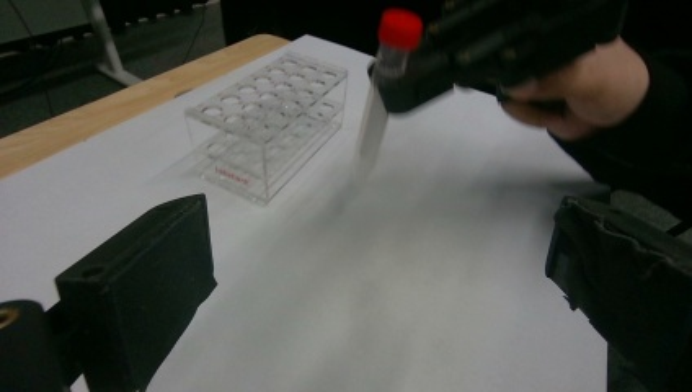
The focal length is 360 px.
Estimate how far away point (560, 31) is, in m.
0.173
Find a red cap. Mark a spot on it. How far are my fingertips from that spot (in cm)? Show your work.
Where the fingertips would meet: pixel (376, 219), depth ≈ 11.4 cm
Red cap: pixel (400, 31), depth ≈ 17.7 cm
Ahead = object depth - fingertip depth = 17.7 - 11.4 = 6.3 cm
Right of the fingertips ≈ 1.8 cm
Down from the fingertips ≈ -9.0 cm
Distance = sqrt(ahead^2 + right^2 + down^2) = sqrt(6.3^2 + 1.8^2 + (-9.0)^2) = 11.1 cm
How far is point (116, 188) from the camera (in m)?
0.323
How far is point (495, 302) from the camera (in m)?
0.276
